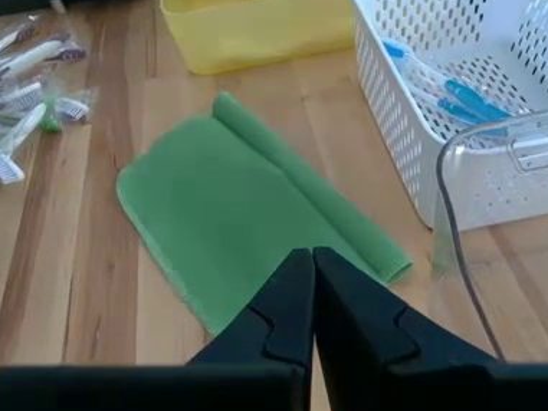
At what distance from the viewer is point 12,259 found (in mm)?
312

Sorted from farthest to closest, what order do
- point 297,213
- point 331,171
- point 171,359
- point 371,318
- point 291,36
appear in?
point 291,36 > point 331,171 > point 297,213 > point 171,359 > point 371,318

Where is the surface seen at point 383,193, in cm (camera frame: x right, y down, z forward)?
(7.4, -0.8, 31.3)

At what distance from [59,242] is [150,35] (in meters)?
0.244

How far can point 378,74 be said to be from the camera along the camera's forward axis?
29.6cm

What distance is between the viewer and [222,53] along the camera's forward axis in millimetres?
391

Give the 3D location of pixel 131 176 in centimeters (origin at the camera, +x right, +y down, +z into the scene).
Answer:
(-10.5, -2.2, 34.3)

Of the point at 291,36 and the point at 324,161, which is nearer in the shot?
the point at 324,161

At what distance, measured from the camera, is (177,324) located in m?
0.273

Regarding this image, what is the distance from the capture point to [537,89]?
0.349 meters

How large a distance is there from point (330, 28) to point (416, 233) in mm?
199

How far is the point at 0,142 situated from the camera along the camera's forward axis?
35.4 centimetres

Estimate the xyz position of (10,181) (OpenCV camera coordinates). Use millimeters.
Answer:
(-195, -18, 342)

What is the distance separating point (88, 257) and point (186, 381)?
29.6cm

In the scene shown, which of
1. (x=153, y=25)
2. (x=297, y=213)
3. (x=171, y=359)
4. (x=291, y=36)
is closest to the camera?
(x=171, y=359)

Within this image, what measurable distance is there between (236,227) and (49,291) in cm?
12.4

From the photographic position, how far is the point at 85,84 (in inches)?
16.45

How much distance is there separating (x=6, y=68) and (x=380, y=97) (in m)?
0.325

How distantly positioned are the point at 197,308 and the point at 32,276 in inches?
4.58

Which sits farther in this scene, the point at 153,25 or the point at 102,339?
the point at 153,25

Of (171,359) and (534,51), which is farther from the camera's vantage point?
(534,51)

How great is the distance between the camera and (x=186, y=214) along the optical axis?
1.027ft

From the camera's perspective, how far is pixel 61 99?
0.403m
